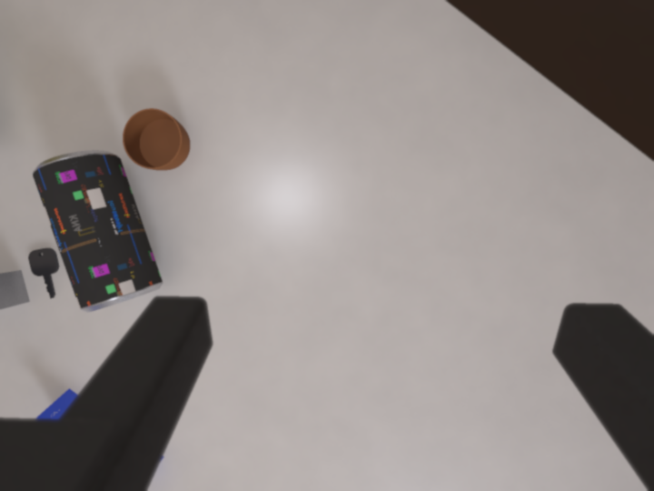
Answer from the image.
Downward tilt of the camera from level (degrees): 86 deg
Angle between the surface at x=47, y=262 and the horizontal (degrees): 0 deg
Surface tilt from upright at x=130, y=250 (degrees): 32 deg
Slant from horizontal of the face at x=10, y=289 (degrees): 90 deg
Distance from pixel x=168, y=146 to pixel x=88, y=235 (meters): 0.106 m
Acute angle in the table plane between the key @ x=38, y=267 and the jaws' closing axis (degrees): 79 deg
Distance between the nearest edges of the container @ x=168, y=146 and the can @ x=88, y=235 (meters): 0.007 m
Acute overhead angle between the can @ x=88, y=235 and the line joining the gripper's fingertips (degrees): 72 deg
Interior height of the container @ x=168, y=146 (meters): 0.024 m
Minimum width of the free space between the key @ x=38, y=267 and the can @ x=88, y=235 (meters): 0.039 m
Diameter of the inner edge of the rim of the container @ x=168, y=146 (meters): 0.048 m
